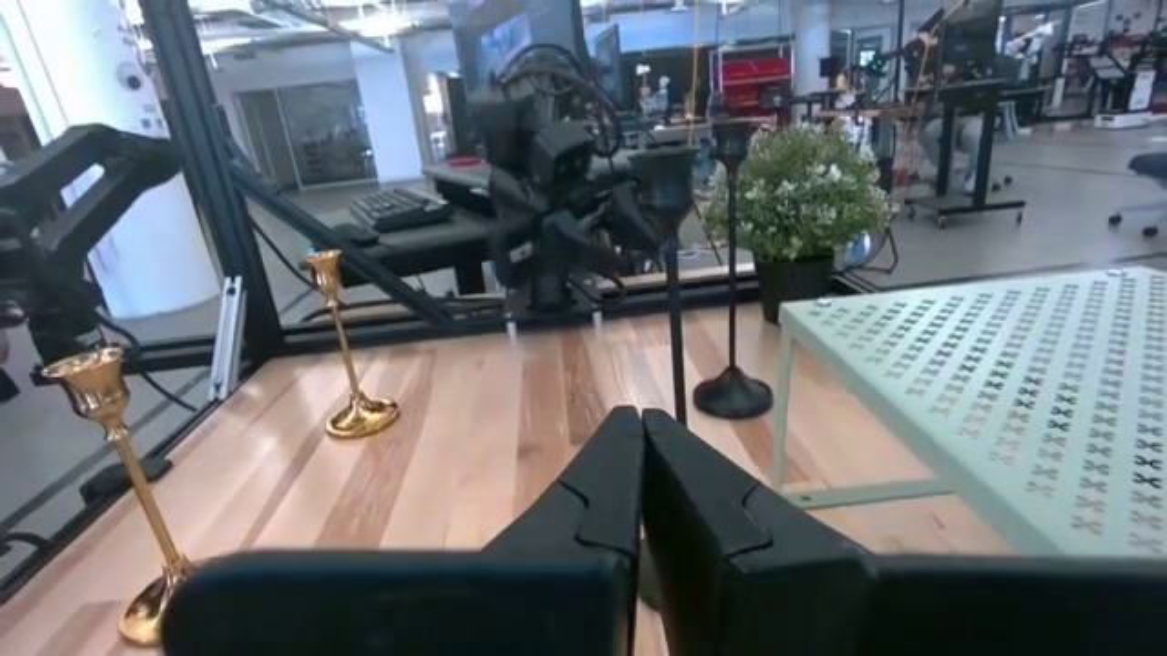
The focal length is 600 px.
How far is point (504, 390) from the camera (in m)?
0.57
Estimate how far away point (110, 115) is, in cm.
324.9
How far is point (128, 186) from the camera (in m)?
0.71
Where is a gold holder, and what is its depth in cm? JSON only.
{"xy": [367, 416], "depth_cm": 53.3}
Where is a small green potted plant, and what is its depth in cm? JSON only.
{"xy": [812, 199], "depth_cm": 56.2}
